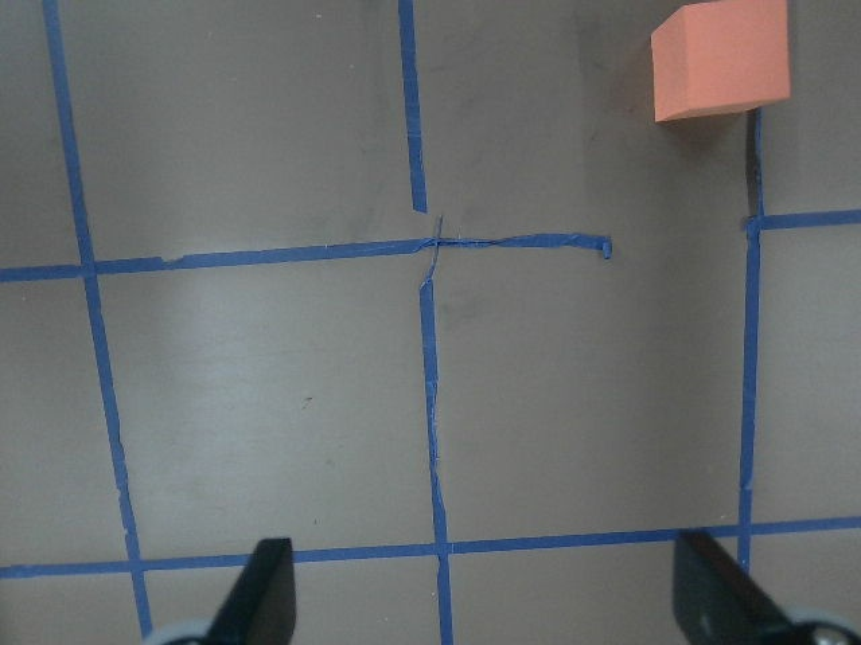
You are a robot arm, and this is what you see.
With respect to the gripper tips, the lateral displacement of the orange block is 15.6 cm to the right.
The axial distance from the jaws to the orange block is 23.3 cm.
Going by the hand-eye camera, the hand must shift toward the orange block up.
